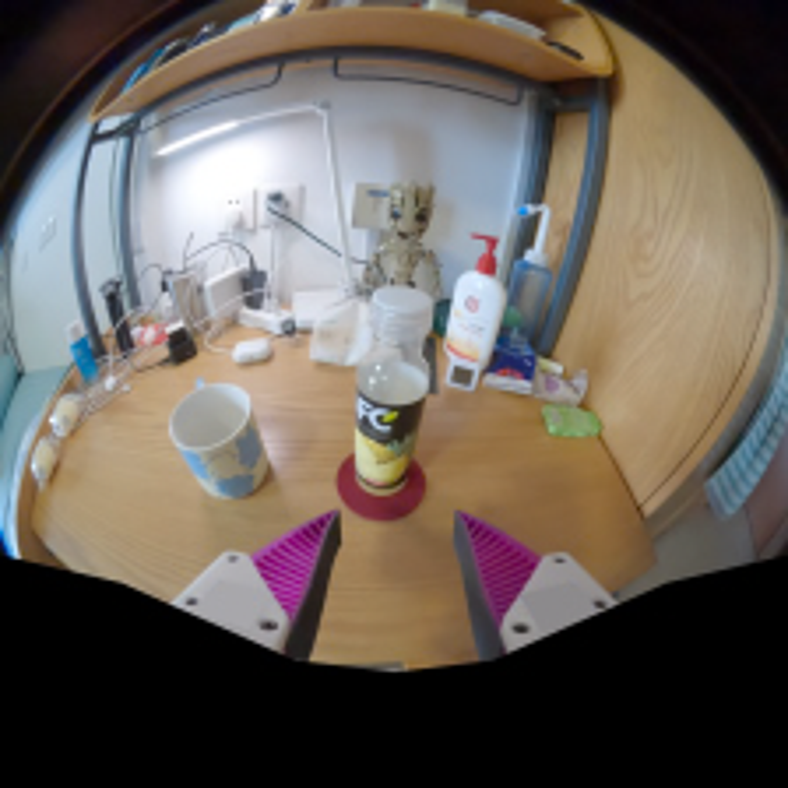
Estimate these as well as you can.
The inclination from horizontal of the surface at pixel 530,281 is 87°.
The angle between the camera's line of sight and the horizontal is 41°.
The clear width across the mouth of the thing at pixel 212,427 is 7.5 cm.
